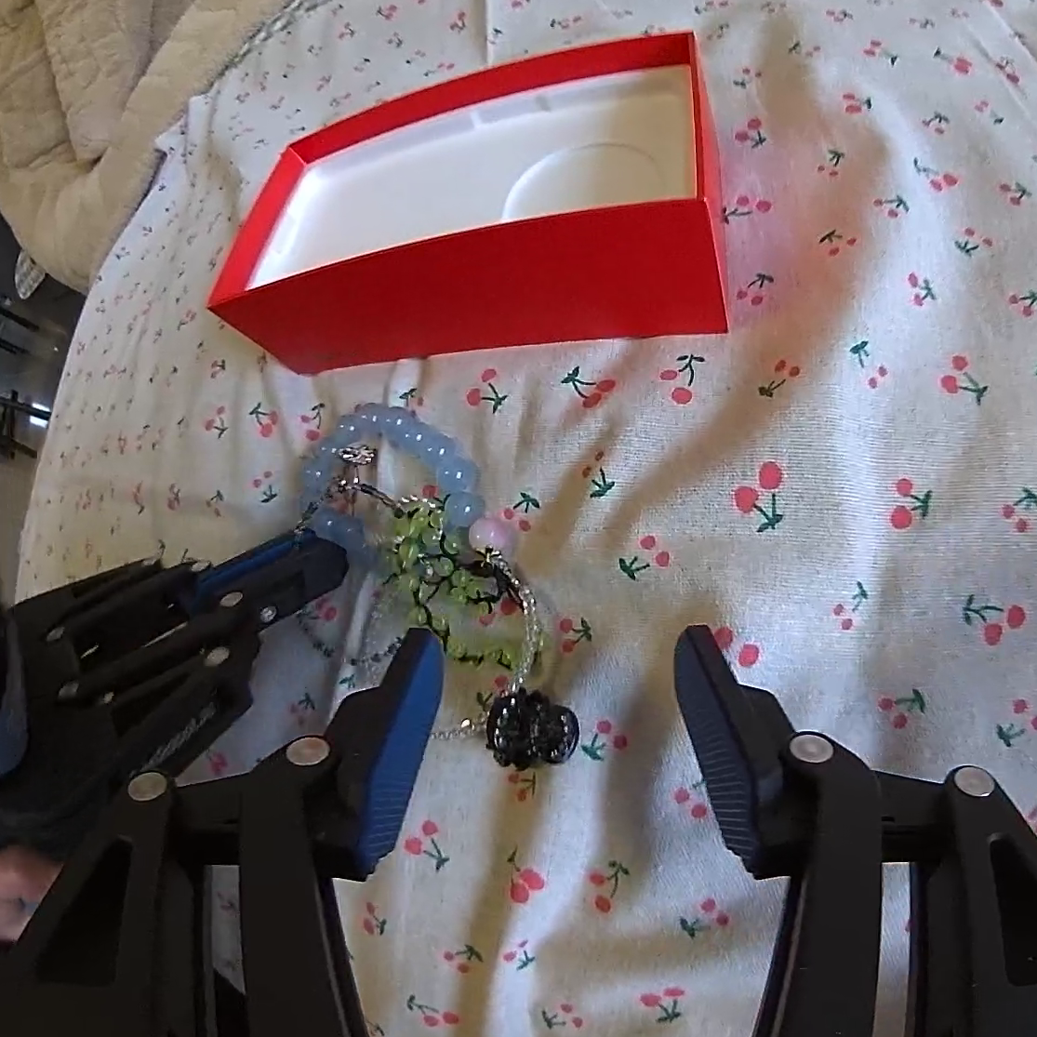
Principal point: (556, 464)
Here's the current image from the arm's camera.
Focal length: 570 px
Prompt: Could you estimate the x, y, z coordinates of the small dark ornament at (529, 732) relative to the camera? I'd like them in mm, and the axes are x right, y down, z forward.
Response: -8, 64, 145

